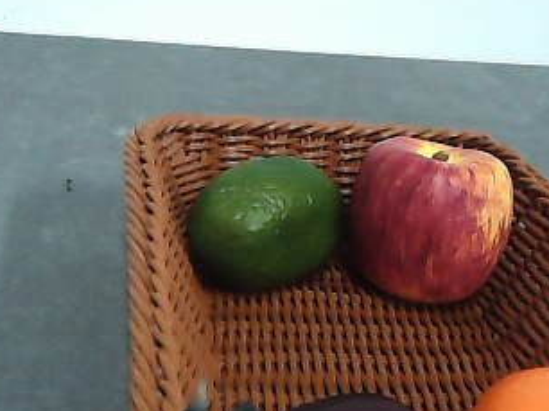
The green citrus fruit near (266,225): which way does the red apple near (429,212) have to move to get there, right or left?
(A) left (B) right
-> A
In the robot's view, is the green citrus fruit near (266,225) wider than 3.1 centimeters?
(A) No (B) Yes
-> B
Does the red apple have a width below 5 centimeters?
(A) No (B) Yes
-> A
